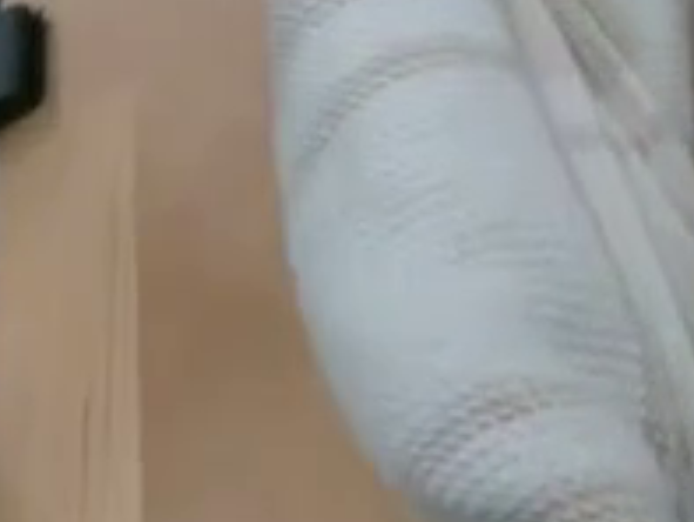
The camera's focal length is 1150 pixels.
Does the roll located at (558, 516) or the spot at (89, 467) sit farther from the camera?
The spot at (89, 467) is the farther one.
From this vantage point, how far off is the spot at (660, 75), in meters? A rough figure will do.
Approximately 0.15 meters.
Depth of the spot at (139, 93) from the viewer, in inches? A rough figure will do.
Depth: 9 inches.
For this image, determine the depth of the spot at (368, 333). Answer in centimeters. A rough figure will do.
Around 10 centimeters.
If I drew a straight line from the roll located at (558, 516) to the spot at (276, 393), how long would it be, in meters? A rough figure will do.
0.08 meters or so.
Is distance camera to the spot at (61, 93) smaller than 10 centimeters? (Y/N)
N
